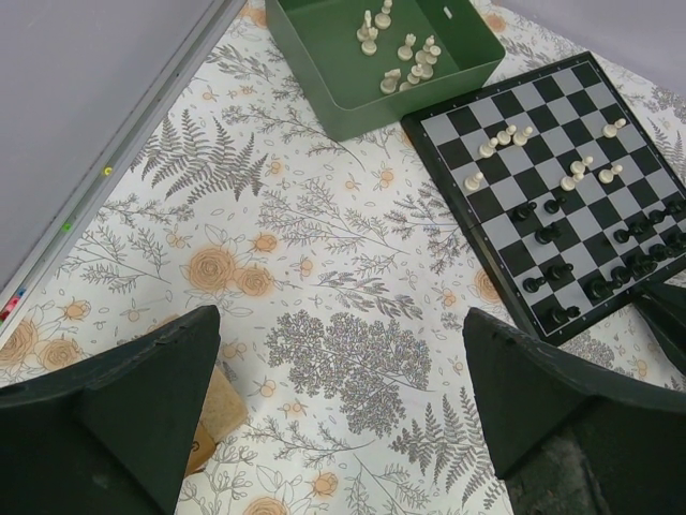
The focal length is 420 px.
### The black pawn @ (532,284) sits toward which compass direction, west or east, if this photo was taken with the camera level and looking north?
East.

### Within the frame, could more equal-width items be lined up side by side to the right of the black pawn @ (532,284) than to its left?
No.

